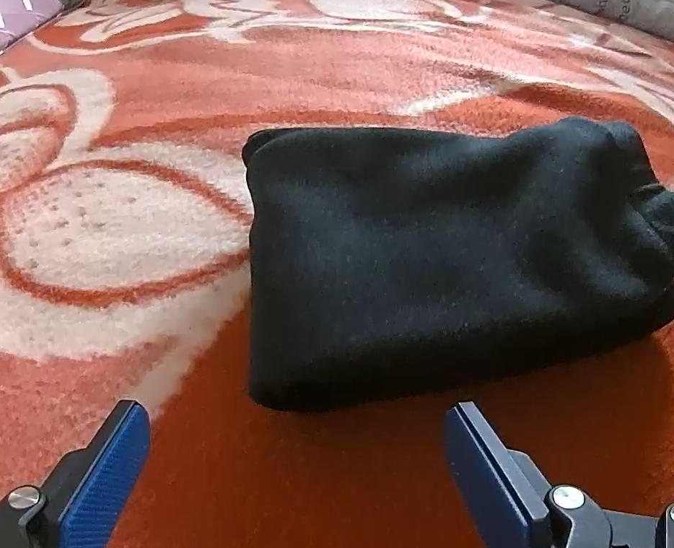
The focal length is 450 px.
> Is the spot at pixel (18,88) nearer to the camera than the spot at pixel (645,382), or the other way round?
spot at pixel (645,382)
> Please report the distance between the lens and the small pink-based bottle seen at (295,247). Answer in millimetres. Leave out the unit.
not visible
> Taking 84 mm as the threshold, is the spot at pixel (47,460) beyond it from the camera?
yes
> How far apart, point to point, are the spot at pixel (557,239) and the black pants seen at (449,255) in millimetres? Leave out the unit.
53
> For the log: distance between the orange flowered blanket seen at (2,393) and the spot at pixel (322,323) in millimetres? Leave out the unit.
185
